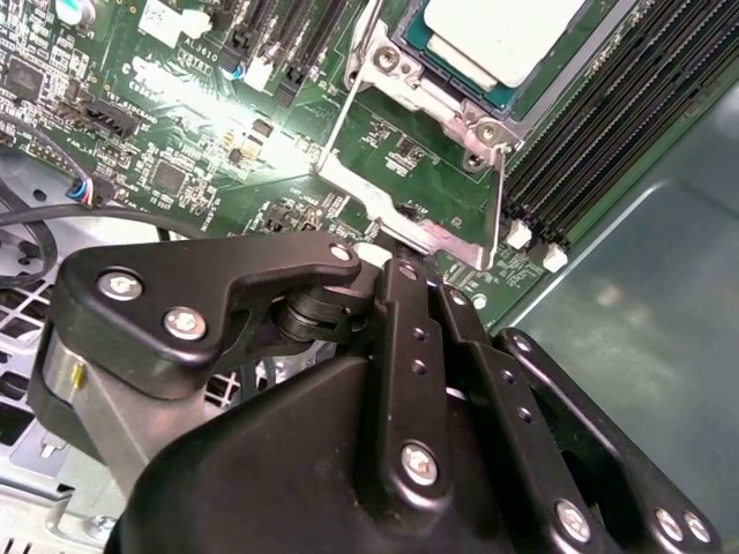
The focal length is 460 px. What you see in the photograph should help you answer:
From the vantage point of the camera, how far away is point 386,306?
10.2cm

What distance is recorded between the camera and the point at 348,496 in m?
0.06

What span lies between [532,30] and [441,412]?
0.14 meters

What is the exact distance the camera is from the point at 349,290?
0.11 m

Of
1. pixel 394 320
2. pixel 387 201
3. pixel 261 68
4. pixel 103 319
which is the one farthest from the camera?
pixel 387 201

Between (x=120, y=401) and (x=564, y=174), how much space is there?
0.575 feet

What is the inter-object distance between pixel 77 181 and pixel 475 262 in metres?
0.16

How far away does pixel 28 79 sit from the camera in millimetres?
166

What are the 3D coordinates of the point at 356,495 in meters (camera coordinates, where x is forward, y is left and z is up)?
(0.062, 0.002, -0.030)

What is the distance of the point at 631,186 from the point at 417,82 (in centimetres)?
9.9

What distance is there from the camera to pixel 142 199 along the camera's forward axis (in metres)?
0.19

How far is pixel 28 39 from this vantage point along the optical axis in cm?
16.0

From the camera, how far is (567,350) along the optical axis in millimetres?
182

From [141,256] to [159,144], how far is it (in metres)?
0.12

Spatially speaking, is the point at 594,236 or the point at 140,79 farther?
the point at 594,236

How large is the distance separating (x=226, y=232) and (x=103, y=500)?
11.2 centimetres

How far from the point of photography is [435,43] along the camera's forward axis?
15.5 cm

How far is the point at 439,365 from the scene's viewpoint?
89 millimetres

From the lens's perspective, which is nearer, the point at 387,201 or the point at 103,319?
the point at 103,319

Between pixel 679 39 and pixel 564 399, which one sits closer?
pixel 564 399

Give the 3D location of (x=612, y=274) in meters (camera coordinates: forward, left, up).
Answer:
(0.181, -0.097, 0.000)

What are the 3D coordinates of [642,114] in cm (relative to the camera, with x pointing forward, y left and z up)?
(17.3, -10.5, 6.1)

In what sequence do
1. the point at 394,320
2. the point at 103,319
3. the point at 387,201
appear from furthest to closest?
the point at 387,201, the point at 394,320, the point at 103,319
